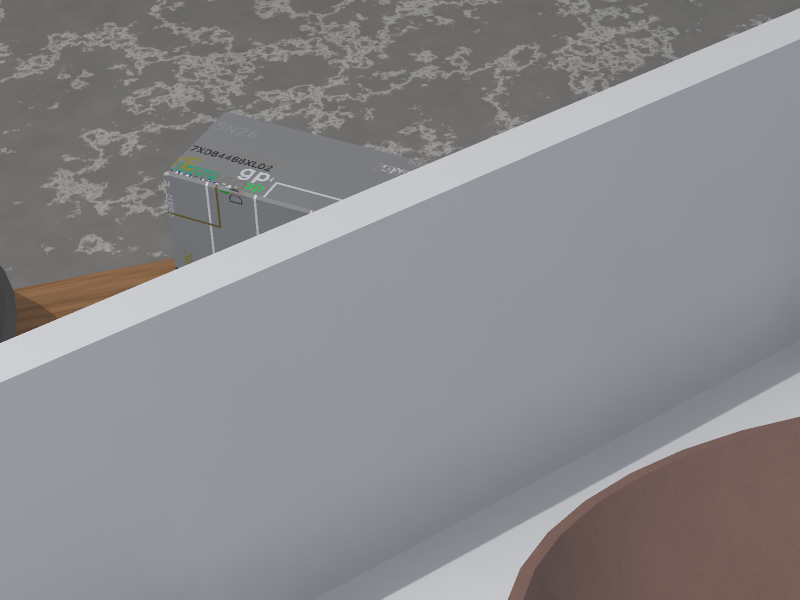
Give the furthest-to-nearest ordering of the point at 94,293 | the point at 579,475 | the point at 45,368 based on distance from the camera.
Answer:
the point at 94,293 → the point at 579,475 → the point at 45,368

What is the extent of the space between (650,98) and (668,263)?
0.059 meters

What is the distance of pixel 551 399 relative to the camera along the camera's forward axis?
0.488m

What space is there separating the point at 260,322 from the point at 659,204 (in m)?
0.126

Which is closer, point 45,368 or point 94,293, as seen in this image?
point 45,368

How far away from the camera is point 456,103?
2.043m

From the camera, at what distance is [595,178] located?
0.448 m

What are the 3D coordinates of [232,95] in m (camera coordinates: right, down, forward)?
(-0.199, -0.243, 2.067)

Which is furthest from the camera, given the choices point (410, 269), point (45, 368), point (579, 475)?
point (579, 475)

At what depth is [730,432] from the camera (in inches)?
20.42

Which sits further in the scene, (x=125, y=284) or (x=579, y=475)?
(x=125, y=284)

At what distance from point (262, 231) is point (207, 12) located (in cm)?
179.6

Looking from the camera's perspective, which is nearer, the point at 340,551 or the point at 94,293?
the point at 340,551

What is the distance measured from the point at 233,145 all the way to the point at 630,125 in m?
0.112

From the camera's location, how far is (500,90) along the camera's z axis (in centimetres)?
206.3

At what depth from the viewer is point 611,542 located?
366 millimetres

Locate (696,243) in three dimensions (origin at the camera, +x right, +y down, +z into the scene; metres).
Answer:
(0.083, -0.016, 0.489)

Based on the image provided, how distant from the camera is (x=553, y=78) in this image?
6.829 ft

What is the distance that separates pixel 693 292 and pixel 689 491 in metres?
0.130

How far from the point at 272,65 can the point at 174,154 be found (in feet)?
0.699

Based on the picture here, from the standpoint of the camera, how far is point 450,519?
0.490 metres

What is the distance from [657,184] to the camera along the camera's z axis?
0.464 metres

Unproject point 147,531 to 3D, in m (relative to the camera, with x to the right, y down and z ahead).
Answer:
(-0.061, 0.056, 0.418)
